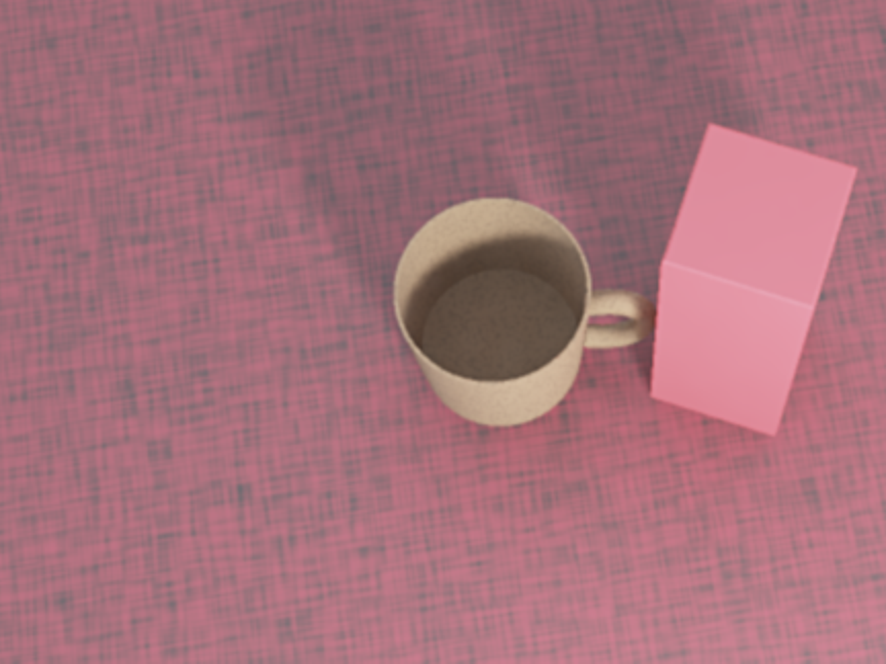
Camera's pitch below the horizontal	72°
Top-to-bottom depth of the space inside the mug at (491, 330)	7.4cm
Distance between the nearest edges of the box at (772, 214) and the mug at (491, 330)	0.5cm
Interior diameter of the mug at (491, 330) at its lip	7.7cm
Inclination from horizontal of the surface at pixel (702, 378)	90°
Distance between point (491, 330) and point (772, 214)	20.5cm
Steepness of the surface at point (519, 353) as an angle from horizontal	0°
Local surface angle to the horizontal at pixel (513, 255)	86°
